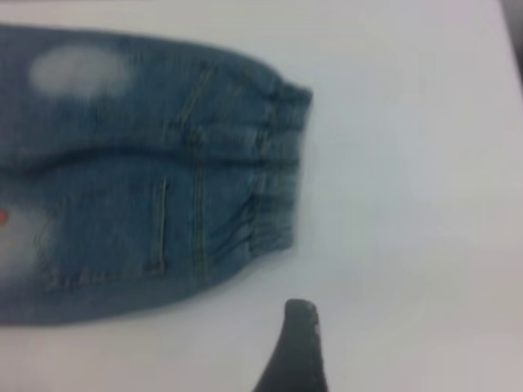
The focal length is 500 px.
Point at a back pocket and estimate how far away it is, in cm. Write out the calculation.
Position in the image: (108, 230)
Edge pixels: (52, 241), (163, 227)
Span in the image = √((163 − 52)² + (241 − 227)²) = 112 px
True span ≈ 11.4 cm
Distance = focal length × true span / span in the image = 500 × 11.4 / 112 = 50.9 cm
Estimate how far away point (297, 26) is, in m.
0.639
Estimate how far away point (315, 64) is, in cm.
59.8
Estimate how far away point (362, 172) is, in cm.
50.5
